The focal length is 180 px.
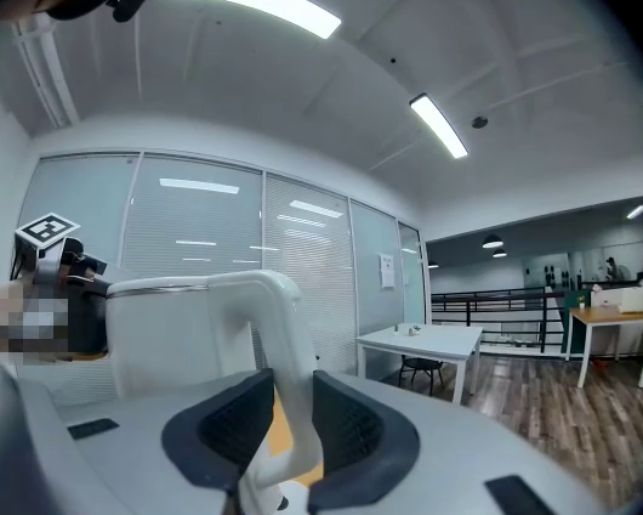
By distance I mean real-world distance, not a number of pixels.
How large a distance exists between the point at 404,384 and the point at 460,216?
288.4cm

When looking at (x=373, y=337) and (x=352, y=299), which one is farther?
(x=352, y=299)

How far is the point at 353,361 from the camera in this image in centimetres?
182.5

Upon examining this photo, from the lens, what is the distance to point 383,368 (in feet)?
6.900

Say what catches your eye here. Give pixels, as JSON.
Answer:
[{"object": "handle", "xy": [284, 344]}]

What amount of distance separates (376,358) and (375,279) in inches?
38.94

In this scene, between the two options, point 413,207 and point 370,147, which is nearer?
point 370,147

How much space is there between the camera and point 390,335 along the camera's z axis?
166.7cm

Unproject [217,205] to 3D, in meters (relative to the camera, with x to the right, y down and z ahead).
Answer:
(-0.815, -0.432, 1.312)

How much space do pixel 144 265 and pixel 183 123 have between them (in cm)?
136.2

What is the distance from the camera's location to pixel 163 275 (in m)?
0.976

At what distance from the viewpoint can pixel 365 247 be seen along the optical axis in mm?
2270

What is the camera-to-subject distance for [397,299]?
2507 mm

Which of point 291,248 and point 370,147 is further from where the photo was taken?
point 370,147

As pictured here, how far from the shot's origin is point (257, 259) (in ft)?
4.685

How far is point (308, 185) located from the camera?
6.293 feet

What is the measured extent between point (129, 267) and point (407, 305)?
3.280m

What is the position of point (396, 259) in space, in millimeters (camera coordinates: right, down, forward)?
(1104, 14, 2656)
